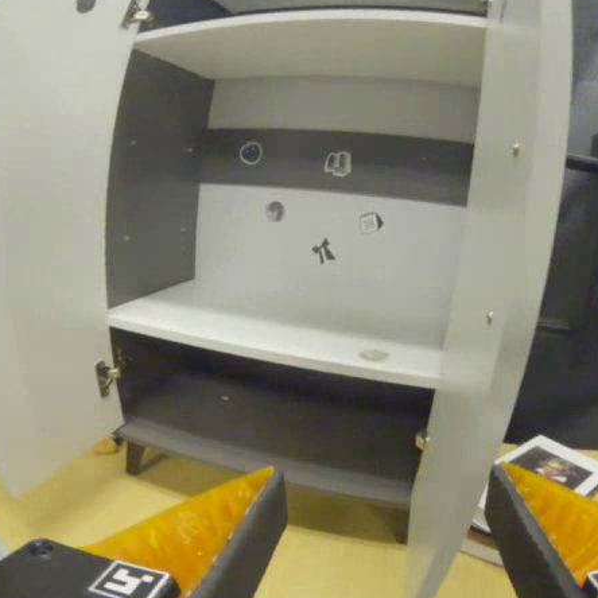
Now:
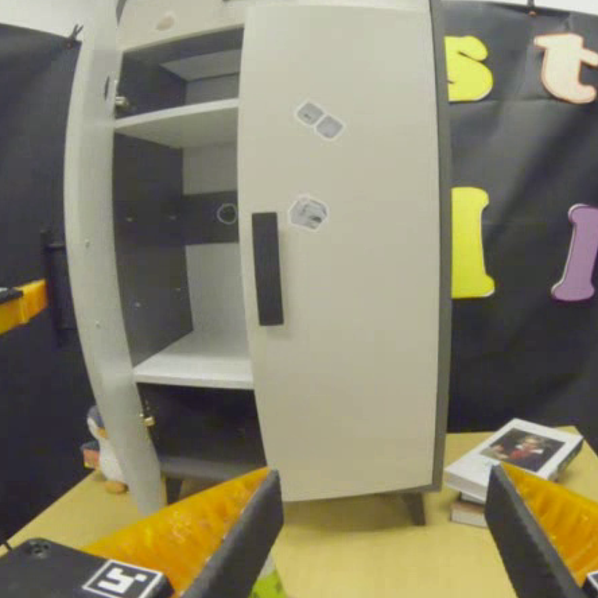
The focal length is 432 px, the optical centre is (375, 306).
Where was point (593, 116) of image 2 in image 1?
out of view
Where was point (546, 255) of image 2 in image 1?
out of view
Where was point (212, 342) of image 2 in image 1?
[211, 295]
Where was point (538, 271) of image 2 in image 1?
[592, 272]
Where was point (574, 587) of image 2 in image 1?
on the gripper
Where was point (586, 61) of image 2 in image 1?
out of view
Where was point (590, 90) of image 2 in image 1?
out of view
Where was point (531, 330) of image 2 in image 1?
[574, 337]
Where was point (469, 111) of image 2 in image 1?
hidden
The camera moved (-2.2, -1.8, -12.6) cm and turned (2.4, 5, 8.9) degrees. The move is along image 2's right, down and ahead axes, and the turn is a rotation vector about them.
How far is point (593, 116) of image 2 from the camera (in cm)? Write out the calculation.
Match in image 1: out of view, so can't triangulate
Depth ≈ 95.0 cm
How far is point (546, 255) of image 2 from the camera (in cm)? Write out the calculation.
Match in image 1: out of view, so can't triangulate
Depth ≈ 104.8 cm
